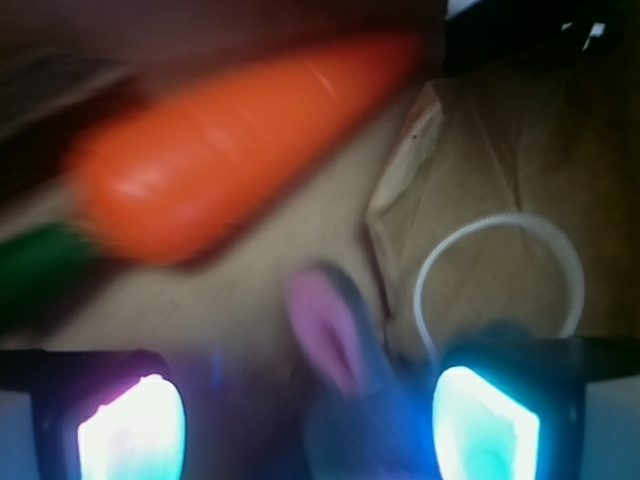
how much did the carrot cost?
Can't tell from the photo.

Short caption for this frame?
A blurry wrist-camera view of a toy carrot, a grey plush with a pink inner ear, and a thin white loop between glowing gripper fingers.

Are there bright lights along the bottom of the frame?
Yes, there are two bright glowing patches there.

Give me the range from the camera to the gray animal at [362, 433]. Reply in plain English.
9.3 cm from the camera.

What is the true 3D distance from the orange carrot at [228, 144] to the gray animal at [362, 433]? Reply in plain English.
8.1 cm

